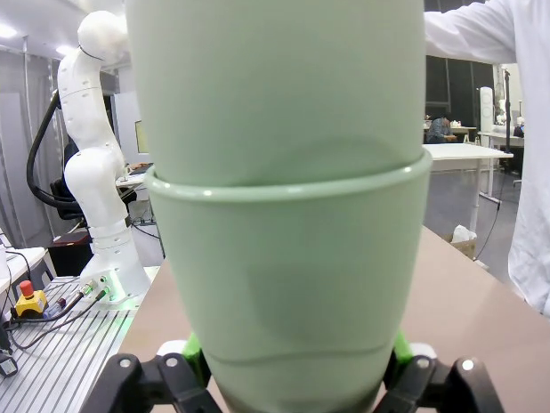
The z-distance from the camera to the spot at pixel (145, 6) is 5 centimetres.
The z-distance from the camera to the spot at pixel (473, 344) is 32 centimetres.
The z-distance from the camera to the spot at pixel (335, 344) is 7 centimetres.
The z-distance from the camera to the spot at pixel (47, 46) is 322 centimetres.
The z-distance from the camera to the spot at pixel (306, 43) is 5 centimetres.
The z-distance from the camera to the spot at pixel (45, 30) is 284 centimetres.
